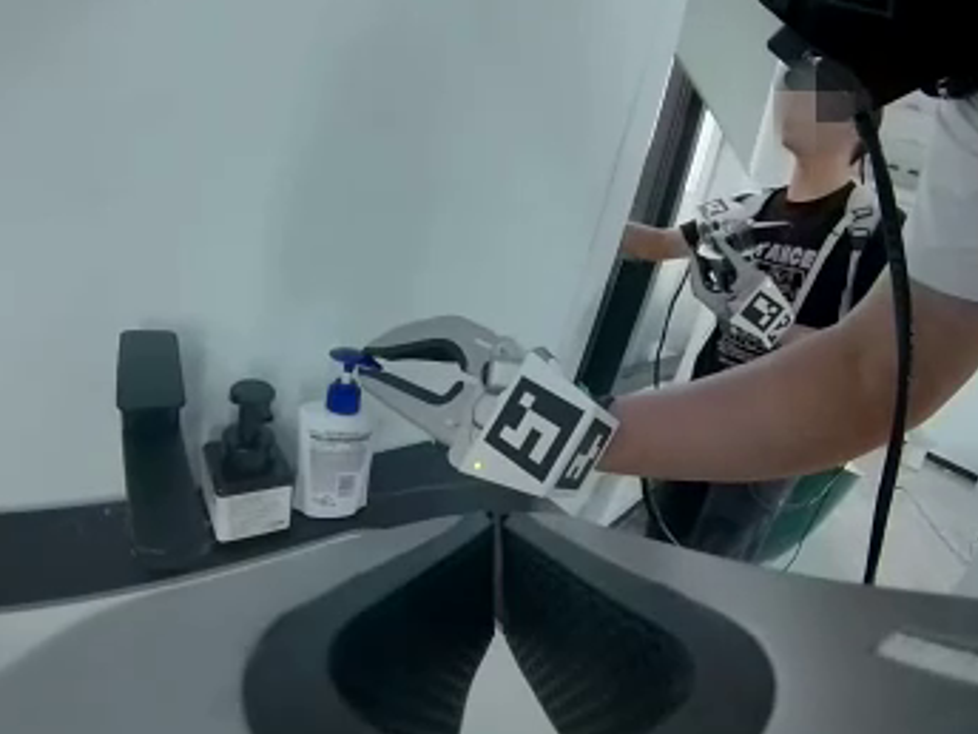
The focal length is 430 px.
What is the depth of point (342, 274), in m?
0.401
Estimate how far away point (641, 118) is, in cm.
66.9
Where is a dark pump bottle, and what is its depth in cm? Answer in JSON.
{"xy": [245, 476], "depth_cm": 30.8}
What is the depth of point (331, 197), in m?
0.366
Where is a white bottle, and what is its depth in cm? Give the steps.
Position in the image: (336, 459)
Edges: (298, 433), (369, 436)
Size in the image = √((369 - 298)² + (436 - 433)²) = 71 px
True size ≈ 6.2 cm
Distance = focal length · true size / size in the image = 430 · 6.2 / 71 = 37.5 cm
